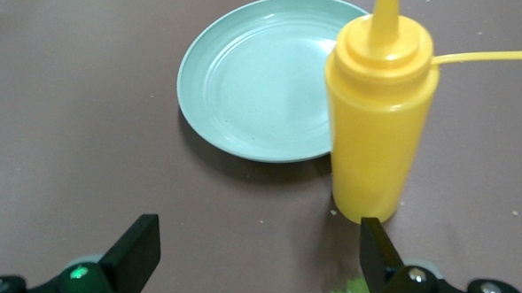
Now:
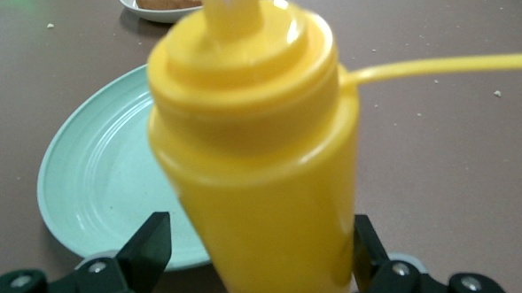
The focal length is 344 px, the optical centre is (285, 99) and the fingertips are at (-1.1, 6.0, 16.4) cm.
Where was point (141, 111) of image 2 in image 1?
[234, 49]
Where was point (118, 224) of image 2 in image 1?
[234, 131]
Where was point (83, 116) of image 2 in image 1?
[196, 50]
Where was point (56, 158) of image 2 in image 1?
[184, 82]
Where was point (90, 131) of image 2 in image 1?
[201, 63]
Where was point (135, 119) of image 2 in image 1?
[230, 54]
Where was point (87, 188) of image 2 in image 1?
[208, 106]
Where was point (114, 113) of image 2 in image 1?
[216, 48]
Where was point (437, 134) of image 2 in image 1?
[475, 78]
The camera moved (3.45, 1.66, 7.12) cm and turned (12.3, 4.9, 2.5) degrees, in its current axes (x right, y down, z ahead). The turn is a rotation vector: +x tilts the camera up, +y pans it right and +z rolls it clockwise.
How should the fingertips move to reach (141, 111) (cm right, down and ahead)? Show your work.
Match in image 1: (234, 49)
Lens distortion: small
Without the rotation = (234, 49) rotated by (-12.3, -4.9, -2.5) degrees = (203, 126)
Parallax in x = 203 - 141 = 62 px
Pixels from centre = 203 - 285 = -82 px
Depth = (focal length × move right - pixels from centre × move ahead) / parallax = (344 × 3.45 - (-82) × 7.12) / 62 = (1186.8 - (-583.84)) / 62 = 1770.64 / 62 = 28.6 cm
Right of the camera = (x - centre x) × depth / focal length = (141 - 285) × 28.6 / 344 = -12.0 cm
Down from the camera = (y - centre y) × depth / focal length = (111 - 99) × 28.6 / 344 = 1.0 cm
From the fingertips = (right, down, depth) - fingertips = (-12.0, 1.0, 28.6) - (-1.1, 6.0, 16.4) = (-10.9, -5.0, 12.2) cm
Is that point where the fingertips would close? no
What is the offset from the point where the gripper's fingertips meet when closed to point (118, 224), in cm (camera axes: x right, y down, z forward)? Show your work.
Match in image 1: (234, 131)
Lens distortion: small
Without the rotation = (234, 131) rotated by (-12.3, -4.9, -2.5) degrees = (204, 213)
Parallax in x = 204 - 118 = 86 px
Pixels from centre = 204 - 285 = -81 px
Depth = (focal length × move right - pixels from centre × move ahead) / parallax = (344 × 3.45 - (-81) × 7.12) / 86 = (1186.8 - (-576.72)) / 86 = 1763.52 / 86 = 20.5 cm
Right of the camera ≈ -10.1 cm
Down from the camera ≈ 7.6 cm
From the fingertips = (right, down, depth) - fingertips = (-10.1, 7.6, 20.5) - (-1.1, 6.0, 16.4) = (-9.0, 1.6, 4.1) cm
Is that point where the fingertips would close? no
